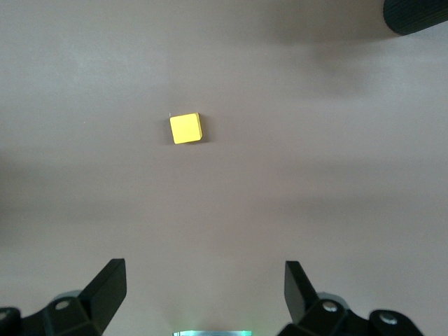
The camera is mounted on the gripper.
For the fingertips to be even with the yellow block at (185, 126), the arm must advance 33.8 cm.
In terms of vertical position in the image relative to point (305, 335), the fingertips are further up.
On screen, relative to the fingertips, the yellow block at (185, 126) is higher.
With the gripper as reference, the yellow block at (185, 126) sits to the left.
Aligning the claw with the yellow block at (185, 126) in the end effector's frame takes 5.8 cm left and 9.8 cm up.
